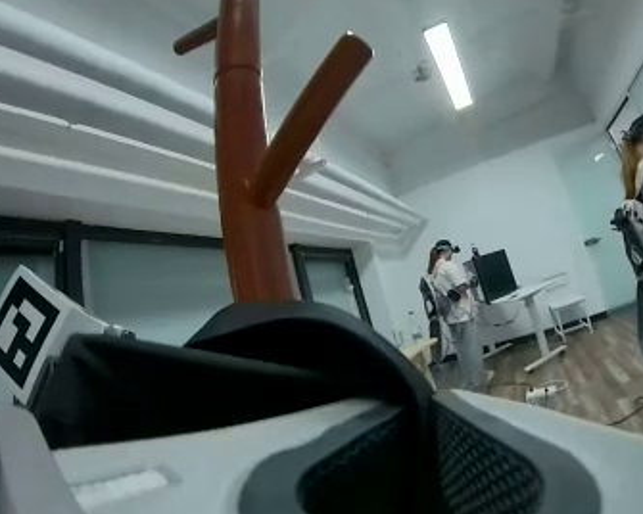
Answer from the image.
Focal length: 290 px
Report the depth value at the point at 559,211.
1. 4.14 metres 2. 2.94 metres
2
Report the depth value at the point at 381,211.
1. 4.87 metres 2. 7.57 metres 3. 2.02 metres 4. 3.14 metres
4
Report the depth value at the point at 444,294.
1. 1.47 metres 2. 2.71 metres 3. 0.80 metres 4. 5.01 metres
2
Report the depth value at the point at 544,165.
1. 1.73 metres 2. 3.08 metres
2
